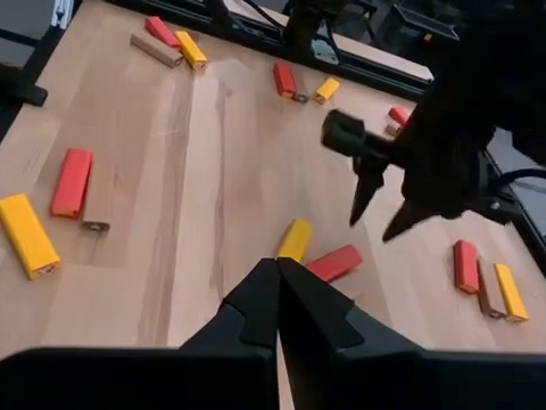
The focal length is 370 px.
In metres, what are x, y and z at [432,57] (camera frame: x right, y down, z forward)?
(1.016, -0.946, 2.442)

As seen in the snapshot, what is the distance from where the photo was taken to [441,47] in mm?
2394

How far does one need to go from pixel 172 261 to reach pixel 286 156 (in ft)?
0.74

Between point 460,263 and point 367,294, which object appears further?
point 460,263

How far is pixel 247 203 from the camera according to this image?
41.8 cm

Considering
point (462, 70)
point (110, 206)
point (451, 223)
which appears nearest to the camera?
point (462, 70)

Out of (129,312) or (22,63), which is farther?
(22,63)

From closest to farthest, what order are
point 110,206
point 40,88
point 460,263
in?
point 110,206 < point 40,88 < point 460,263

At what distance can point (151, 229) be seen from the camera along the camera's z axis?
1.141 ft

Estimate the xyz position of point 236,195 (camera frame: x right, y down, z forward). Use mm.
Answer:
(-44, -11, 418)

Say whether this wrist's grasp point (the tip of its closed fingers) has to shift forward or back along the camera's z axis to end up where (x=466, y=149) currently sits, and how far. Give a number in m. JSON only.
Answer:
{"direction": "forward", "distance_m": 0.172}

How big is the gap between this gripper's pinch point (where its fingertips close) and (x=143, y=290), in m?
0.24

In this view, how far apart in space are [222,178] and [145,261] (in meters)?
0.14

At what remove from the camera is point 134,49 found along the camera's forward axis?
50.8 centimetres

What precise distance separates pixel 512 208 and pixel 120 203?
35.6 cm

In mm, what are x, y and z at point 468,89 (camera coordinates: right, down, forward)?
(142, -85, 282)

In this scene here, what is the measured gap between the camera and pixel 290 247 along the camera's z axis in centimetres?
38.7

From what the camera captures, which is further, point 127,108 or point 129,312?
point 127,108

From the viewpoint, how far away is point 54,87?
40.7 centimetres

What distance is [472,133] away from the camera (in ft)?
0.95

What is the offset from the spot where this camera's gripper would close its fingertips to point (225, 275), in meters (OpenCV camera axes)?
(-0.048, 0.048, 0.242)

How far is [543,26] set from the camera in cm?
23.8

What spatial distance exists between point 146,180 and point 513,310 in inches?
18.09

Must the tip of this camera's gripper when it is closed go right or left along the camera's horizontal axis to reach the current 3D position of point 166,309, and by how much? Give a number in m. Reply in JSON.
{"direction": "left", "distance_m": 0.093}

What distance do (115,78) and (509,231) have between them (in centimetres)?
62.0

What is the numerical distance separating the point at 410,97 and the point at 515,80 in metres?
0.53

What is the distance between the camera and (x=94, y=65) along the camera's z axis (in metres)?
0.46
